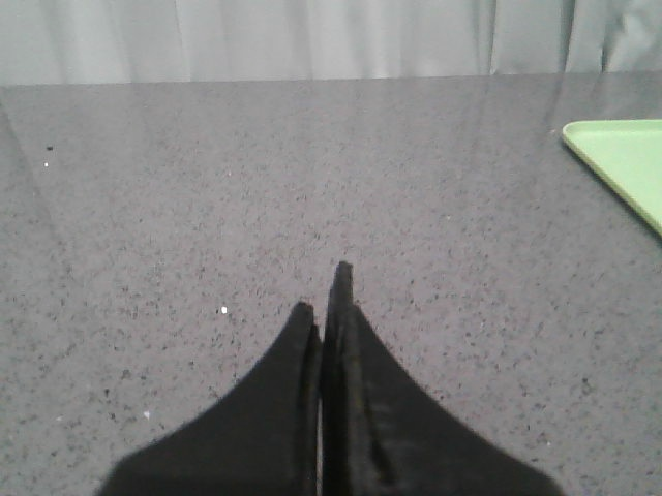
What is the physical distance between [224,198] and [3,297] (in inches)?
6.86

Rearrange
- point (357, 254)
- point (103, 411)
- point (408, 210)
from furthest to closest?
point (408, 210) → point (357, 254) → point (103, 411)

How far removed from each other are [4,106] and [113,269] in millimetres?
458

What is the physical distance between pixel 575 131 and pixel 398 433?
53.2 centimetres

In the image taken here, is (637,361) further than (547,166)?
No

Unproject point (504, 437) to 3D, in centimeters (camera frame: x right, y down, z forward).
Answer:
(7.8, 9.7, 23.2)

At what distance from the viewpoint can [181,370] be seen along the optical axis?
0.889 ft

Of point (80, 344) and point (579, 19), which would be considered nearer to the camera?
point (80, 344)

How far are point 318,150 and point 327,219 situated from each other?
13.8 cm

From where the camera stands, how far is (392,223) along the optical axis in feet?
1.291

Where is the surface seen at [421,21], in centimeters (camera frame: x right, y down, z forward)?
(12.5, -28.5, 71.3)

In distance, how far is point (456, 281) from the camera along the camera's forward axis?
0.330 metres

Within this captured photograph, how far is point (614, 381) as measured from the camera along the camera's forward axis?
25.7cm

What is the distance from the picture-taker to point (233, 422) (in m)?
0.070

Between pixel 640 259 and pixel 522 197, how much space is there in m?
0.103

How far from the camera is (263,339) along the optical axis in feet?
0.947

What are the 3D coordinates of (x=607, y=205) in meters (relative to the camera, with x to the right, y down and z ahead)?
(0.221, -0.016, 0.409)

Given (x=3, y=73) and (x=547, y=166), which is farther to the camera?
(x=3, y=73)

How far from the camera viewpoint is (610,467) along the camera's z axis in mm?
217

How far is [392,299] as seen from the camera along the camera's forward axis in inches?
12.44

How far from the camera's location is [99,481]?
0.219 metres

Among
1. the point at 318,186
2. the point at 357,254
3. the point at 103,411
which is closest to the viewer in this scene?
the point at 103,411

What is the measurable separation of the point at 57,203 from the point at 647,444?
445 mm
